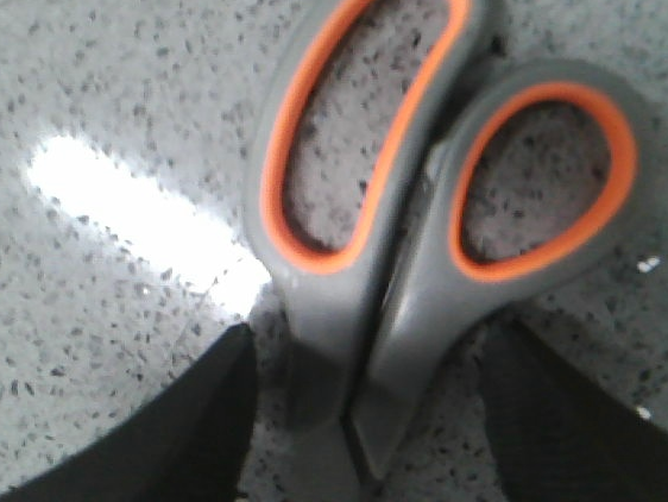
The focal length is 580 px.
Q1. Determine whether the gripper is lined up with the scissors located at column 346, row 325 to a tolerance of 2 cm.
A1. yes

